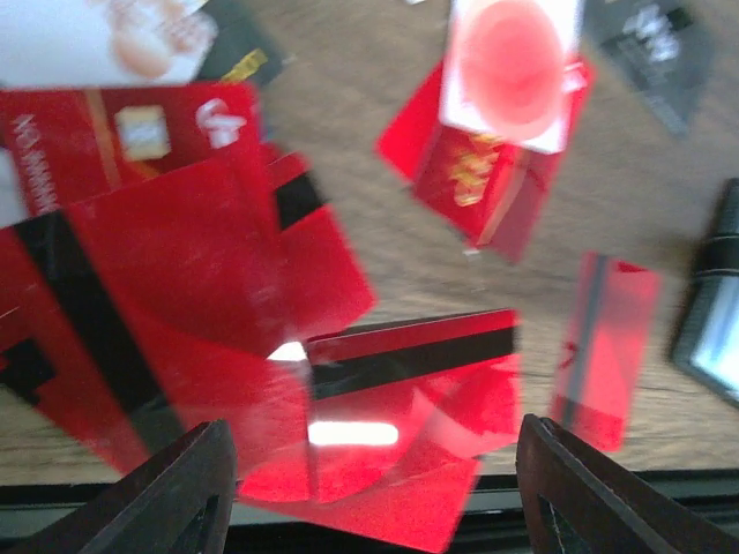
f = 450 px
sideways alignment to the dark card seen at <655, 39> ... Right by 122 mm
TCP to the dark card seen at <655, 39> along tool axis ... 149 mm
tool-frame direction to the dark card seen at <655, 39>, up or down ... Up
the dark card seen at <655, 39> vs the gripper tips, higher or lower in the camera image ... Higher
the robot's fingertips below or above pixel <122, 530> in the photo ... Above
